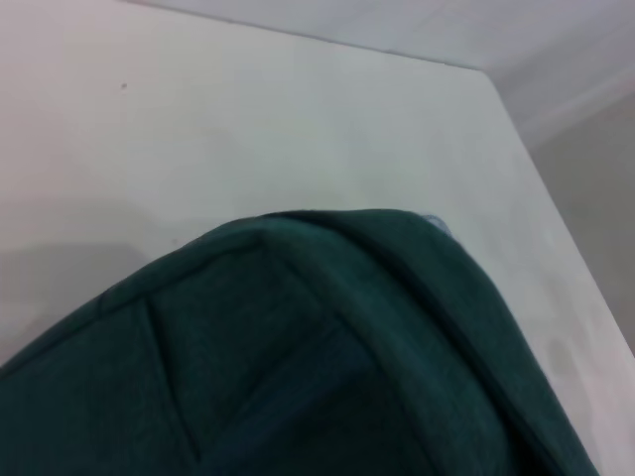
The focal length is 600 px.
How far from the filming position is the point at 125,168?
0.36 m

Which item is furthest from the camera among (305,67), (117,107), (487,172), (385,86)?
(487,172)

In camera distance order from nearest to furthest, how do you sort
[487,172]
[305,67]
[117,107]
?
[117,107]
[305,67]
[487,172]

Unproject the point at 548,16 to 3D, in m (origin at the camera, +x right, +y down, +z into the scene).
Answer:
(0.290, -0.276, 0.748)

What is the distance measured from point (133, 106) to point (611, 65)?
99.5 centimetres

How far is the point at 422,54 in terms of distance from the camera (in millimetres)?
714

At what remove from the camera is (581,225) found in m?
1.57

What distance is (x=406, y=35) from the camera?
64.3cm

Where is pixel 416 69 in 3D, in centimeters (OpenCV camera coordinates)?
(12.3, -20.1, 71.3)

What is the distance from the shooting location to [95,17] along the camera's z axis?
396 mm

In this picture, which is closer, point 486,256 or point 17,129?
point 17,129

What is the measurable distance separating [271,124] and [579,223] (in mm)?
1308

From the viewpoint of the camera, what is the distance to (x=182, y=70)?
1.425ft

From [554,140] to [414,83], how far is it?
1.00m

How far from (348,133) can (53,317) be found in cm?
33.5

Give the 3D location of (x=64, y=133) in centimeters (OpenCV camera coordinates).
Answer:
(-14.0, -6.1, 34.6)

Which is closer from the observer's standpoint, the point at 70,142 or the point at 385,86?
the point at 70,142

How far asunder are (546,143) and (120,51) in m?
1.39

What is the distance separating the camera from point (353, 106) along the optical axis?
0.58 m

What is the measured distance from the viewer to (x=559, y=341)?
68.9 cm

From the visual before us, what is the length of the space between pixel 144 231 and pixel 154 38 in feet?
0.51

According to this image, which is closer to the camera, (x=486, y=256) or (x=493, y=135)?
(x=486, y=256)

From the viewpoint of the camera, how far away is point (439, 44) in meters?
0.70
